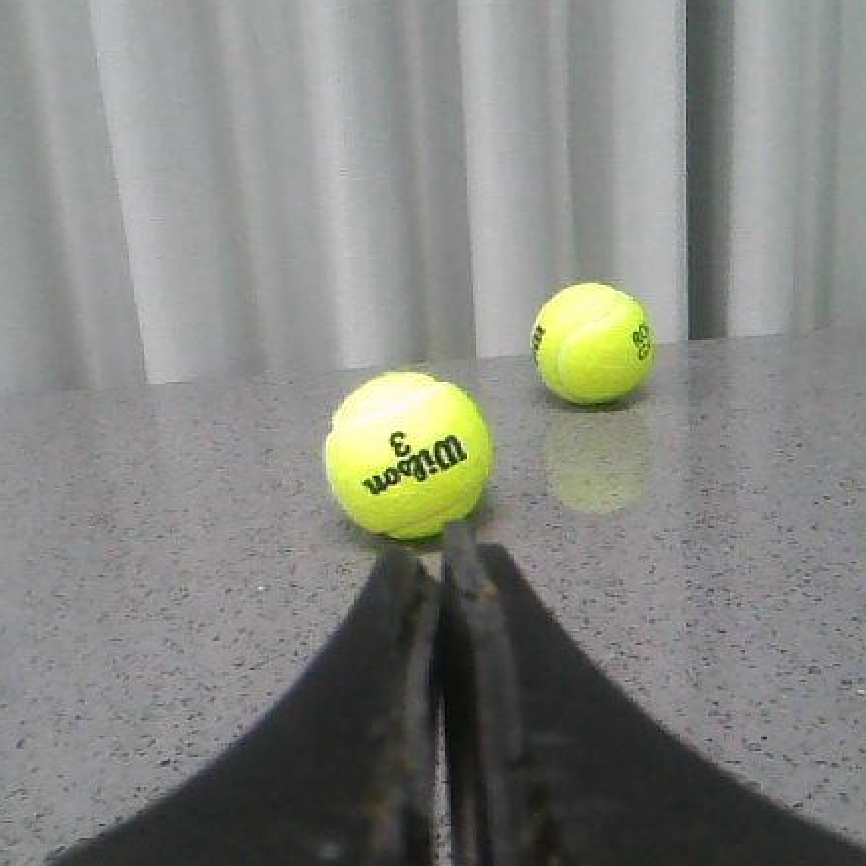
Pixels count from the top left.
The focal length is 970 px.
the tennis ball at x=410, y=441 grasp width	6.5 centimeters
